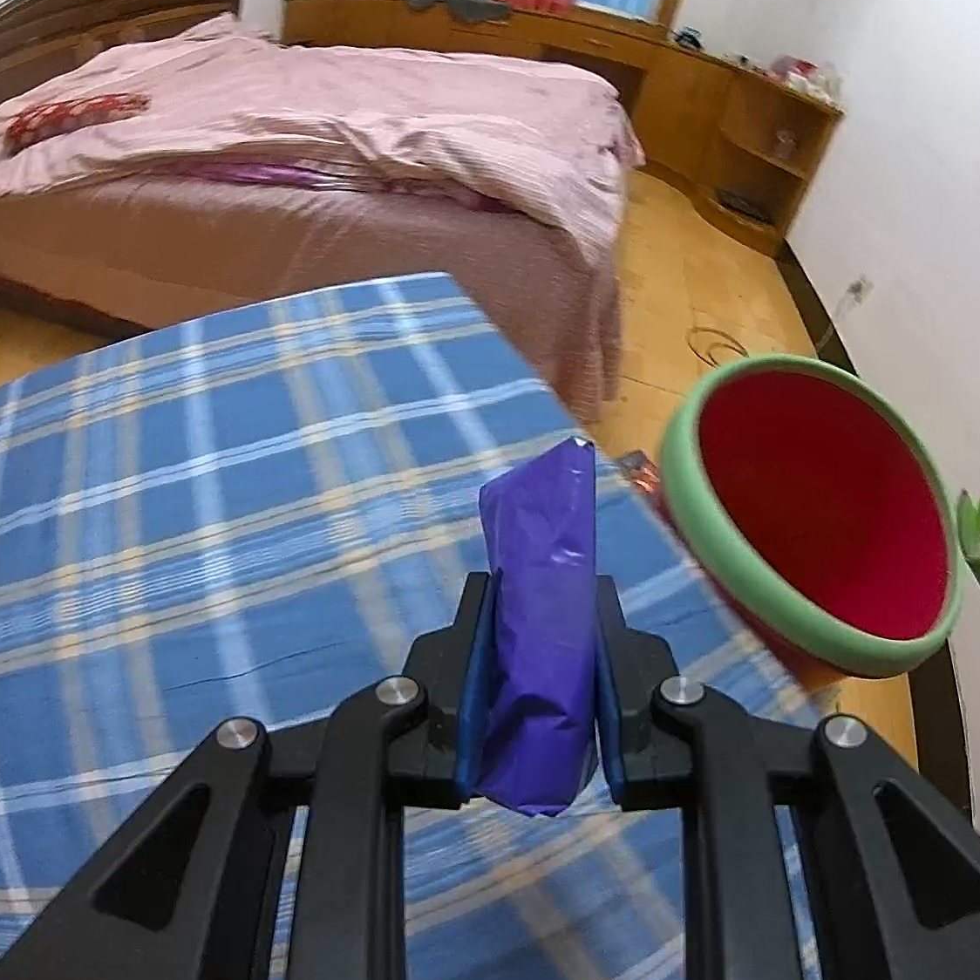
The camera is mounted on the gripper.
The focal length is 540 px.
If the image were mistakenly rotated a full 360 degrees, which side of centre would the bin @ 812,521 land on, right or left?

right

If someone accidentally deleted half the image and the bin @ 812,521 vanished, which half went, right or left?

right

